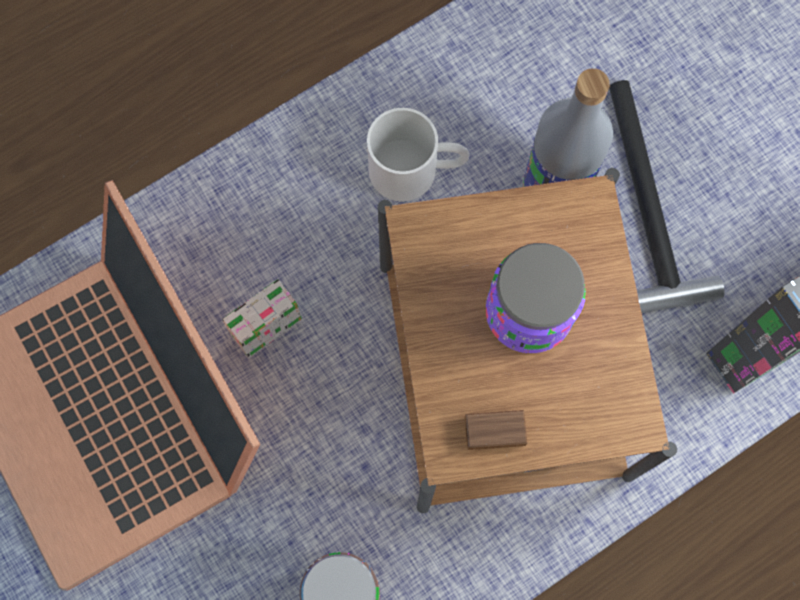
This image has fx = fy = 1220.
- farther from viewpoint the jar seen at 535,297 vs the laptop seen at 113,410: The laptop.
- viewer distance to the bottle seen at 572,134: 1.20m.
- camera-to-spot at 216,465 distance: 1.31m.
- measured depth of the block seen at 495,430: 1.12m.
- the spot at 577,420 observed depth: 1.14m.
- the spot at 26,78/the spot at 735,370 closer to camera: The spot at 735,370.
- distance between the jar seen at 535,297 and the bottle seen at 572,134: 0.21m.
